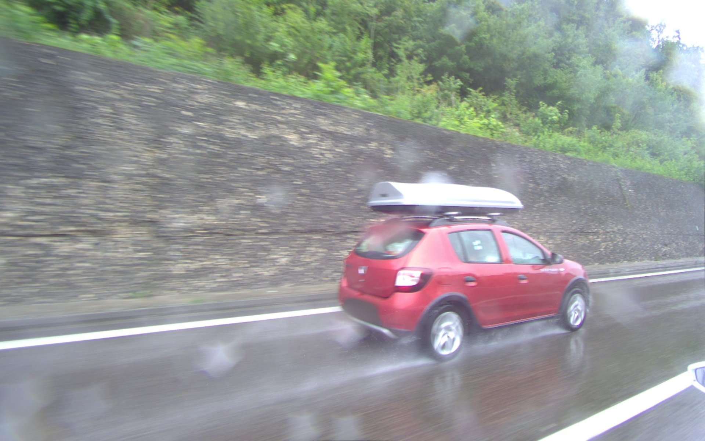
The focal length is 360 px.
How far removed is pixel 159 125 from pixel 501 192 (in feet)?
31.8

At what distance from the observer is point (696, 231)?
2023 centimetres

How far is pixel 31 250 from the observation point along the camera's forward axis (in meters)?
5.34

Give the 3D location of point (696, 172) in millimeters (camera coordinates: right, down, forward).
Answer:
(20871, -3003, 22106)

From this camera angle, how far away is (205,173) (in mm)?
6930

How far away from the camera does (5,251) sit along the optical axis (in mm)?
5237

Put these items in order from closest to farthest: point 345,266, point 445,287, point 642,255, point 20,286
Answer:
point 345,266
point 445,287
point 20,286
point 642,255

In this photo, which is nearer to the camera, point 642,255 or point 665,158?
point 642,255

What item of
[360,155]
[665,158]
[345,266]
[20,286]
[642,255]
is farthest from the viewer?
[665,158]

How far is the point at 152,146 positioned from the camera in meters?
6.55

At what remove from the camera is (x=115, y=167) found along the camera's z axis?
20.4 feet

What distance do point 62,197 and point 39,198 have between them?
0.94 ft

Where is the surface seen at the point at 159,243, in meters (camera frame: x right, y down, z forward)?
(-3.39, 0.33, 6.25)

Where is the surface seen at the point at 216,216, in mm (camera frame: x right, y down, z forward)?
(-2633, -129, 6847)

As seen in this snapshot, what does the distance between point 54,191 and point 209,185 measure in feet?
7.51

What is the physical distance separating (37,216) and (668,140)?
38.6 m

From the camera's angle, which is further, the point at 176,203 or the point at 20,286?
the point at 176,203

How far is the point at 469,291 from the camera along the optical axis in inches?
158

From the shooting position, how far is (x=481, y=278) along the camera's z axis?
13.8 ft

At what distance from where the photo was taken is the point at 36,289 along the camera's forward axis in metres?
5.29

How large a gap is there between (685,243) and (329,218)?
23322mm

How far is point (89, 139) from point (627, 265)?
1650 cm
